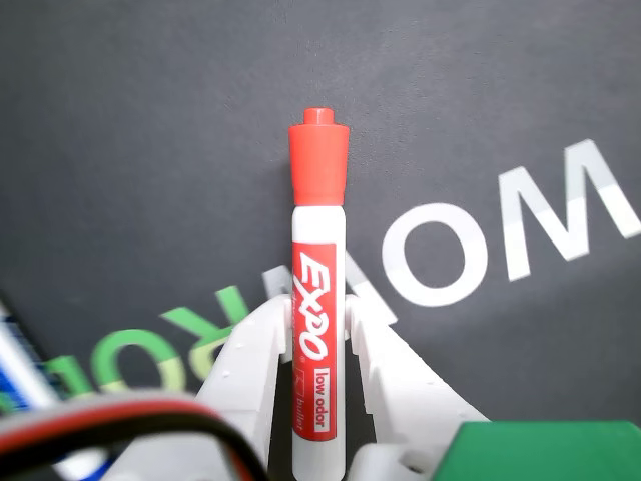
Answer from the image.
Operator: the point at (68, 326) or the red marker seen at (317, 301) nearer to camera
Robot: The red marker seen at (317, 301)
